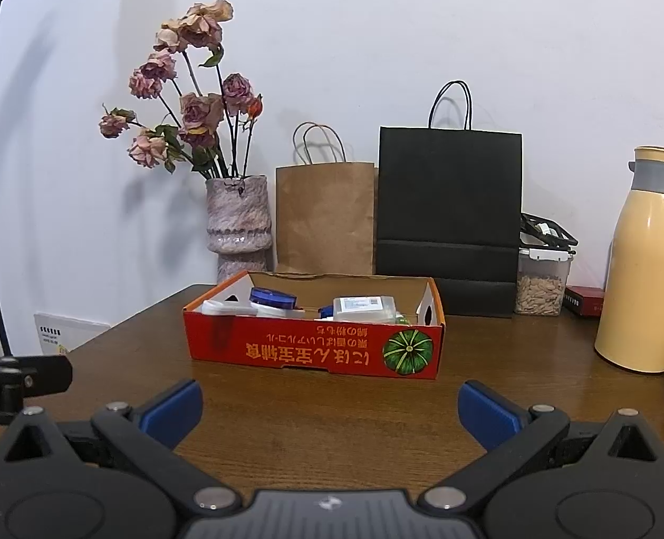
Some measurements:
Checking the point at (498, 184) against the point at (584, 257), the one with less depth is the point at (498, 184).
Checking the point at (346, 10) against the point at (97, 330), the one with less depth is the point at (346, 10).
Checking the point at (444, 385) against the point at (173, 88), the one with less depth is the point at (444, 385).
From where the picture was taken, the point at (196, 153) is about 0.714 meters away.
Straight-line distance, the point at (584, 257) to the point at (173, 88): 0.999 meters.
